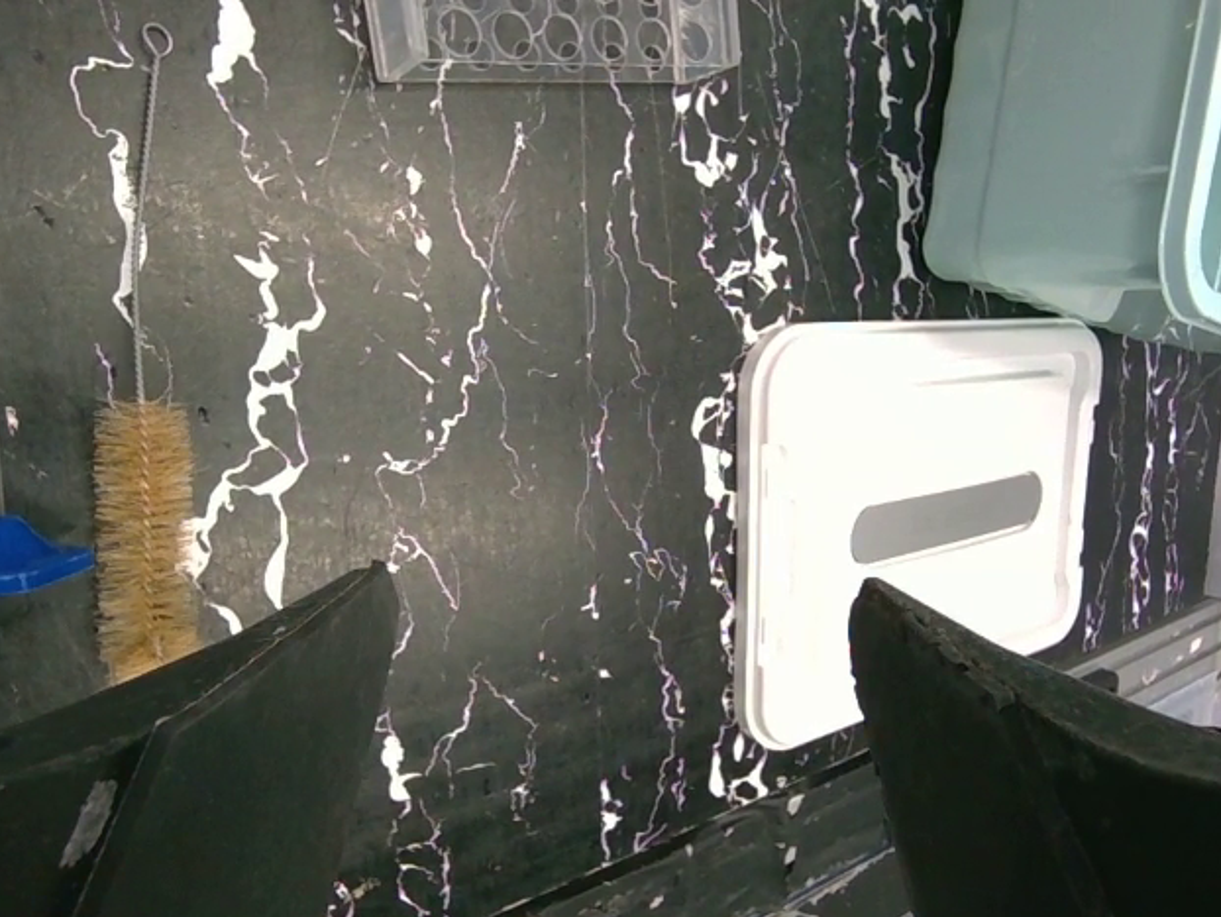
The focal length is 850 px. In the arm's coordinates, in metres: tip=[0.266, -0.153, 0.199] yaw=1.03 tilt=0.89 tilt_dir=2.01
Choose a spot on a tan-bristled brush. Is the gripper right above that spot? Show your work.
Tan-bristled brush: pixel (144, 450)
Spot straight below the gripper: (327, 456)
Offset right in the image ≈ -0.058 m
Offset up in the image ≈ 0.009 m
Image right, in the arm's axes = (cos(yaw), sin(yaw)) = (cos(1.03), sin(1.03)) = (0.515, 0.857)
Image up, in the arm's axes = (-sin(yaw), cos(yaw)) = (-0.857, 0.515)
Move = offset right × image right + offset up × image up = -0.058 × (0.515, 0.857) + 0.009 × (-0.857, 0.515) = (-0.038, -0.045) m
New position = tip + move = (0.266, -0.153) + (-0.038, -0.045) = (0.228, -0.198) m
Length of the move = √((-0.038)² + (-0.045)²) = 0.059 m
Lined up (within 0.02 m)? 0.059 ≥ 0.02, so no
